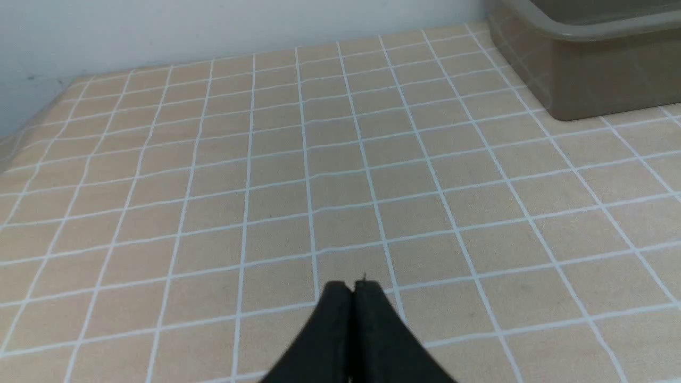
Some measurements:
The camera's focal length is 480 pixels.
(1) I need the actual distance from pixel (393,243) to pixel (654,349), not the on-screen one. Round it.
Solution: 15 cm
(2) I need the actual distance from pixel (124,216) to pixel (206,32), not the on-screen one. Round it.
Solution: 27 cm
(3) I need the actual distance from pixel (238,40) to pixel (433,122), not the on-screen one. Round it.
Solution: 27 cm
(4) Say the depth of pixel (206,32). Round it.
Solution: 55 cm
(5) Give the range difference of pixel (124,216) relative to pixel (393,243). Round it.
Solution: 5 cm
